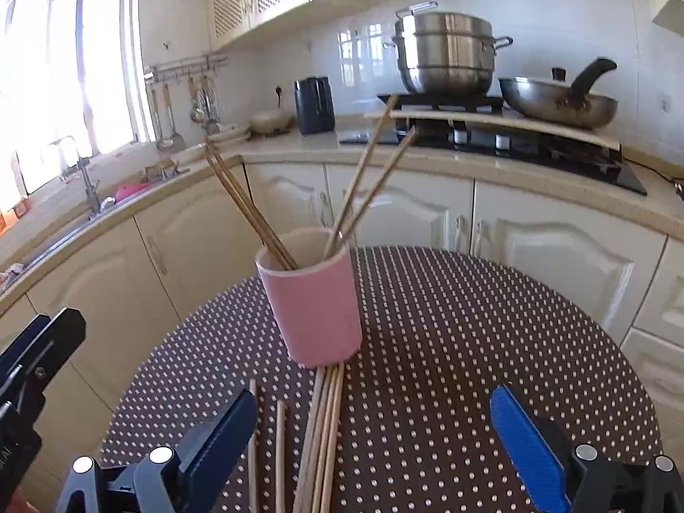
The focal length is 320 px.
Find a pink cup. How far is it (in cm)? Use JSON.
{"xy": [316, 310], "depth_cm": 25.8}
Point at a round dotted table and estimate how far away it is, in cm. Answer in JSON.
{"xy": [474, 345], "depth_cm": 30.4}
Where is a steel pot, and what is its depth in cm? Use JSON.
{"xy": [444, 50], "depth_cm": 58.6}
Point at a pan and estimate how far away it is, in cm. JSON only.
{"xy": [556, 101], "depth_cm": 48.3}
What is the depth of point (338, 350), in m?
0.294
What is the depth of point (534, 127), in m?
0.530
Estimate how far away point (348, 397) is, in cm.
27.1
